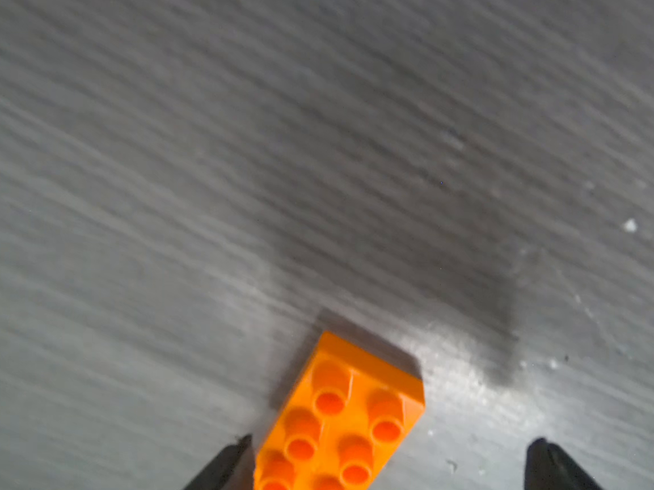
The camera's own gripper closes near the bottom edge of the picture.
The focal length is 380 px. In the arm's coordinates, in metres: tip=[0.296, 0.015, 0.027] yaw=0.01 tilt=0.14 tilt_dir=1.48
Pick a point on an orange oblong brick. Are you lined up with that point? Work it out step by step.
Orange oblong brick: pixel (337, 445)
Going straight down, the gripper lands at: (383, 456)
Offset right in the image ≈ -0.012 m
Offset up in the image ≈ 0.001 m
Image right, in the arm's axes = (cos(yaw), sin(yaw)) = (cos(0.01), sin(0.01)) = (1.000, 0.010)
Image up, in the arm's axes = (-sin(yaw), cos(yaw)) = (-0.010, 1.000)
Move = offset right × image right + offset up × image up = -0.012 × (1.000, 0.010) + 0.001 × (-0.010, 1.000) = (-0.012, 0.001) m
New position = tip + move = (0.296, 0.015) + (-0.012, 0.001) = (0.284, 0.016) m
Distance to move = √((-0.012)² + 0.001²) = 0.012 m
Lined up (within 0.02 m)? 0.012 < 0.02, so yes
